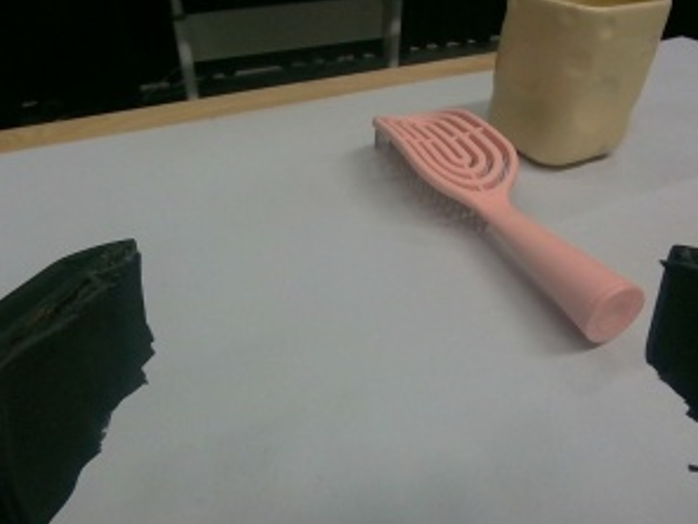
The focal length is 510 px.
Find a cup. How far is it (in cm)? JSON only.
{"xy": [583, 24], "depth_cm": 30.7}
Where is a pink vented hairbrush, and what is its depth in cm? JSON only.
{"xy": [461, 154], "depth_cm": 32.3}
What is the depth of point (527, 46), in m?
0.343
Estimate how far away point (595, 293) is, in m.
0.221
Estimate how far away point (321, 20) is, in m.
1.808
